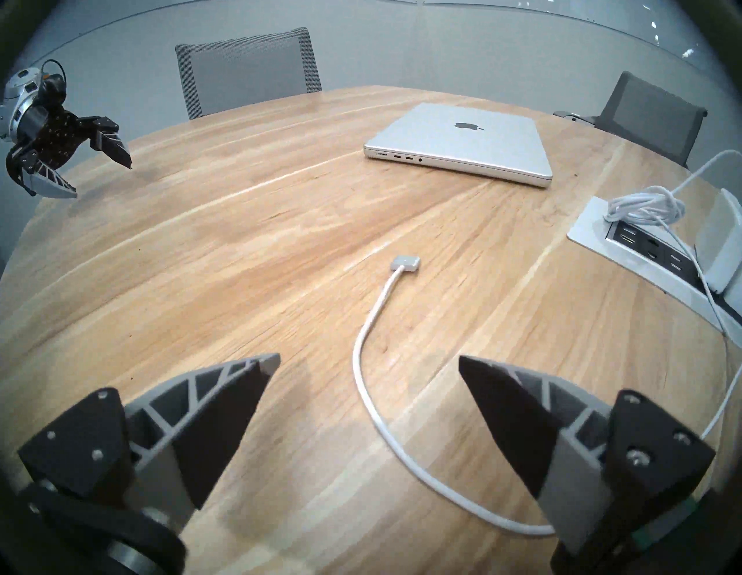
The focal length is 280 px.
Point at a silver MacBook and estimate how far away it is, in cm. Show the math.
Location: (472, 140)
Endpoints: (388, 127), (545, 154)
Apparent size = √((545 − 388)² + (154 − 127)²) = 159 px
Physical size ≈ 21.6 cm
Distance from the camera = focal length × physical size / apparent size = 280 × 21.6 / 159 = 38.0 cm
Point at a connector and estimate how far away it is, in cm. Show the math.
Location: (410, 262)
Endpoints: (391, 262), (419, 264)
Apparent size = √((419 − 391)² + (264 − 262)²) = 28 px
Physical size ≈ 1.9 cm
Distance from the camera = focal length × physical size / apparent size = 280 × 1.9 / 28 = 19.0 cm
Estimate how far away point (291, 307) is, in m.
0.171
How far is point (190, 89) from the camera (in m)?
0.755
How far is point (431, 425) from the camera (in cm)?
12.0
